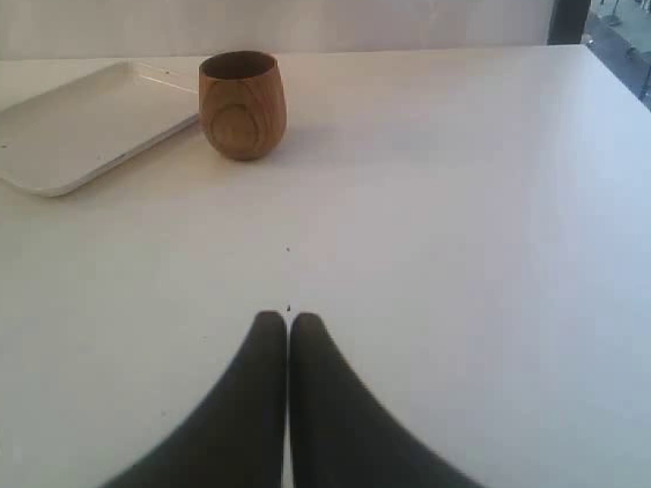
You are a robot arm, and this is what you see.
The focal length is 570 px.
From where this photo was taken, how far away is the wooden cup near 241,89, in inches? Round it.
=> 17 inches
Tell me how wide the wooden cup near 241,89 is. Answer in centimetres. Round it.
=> 7 centimetres
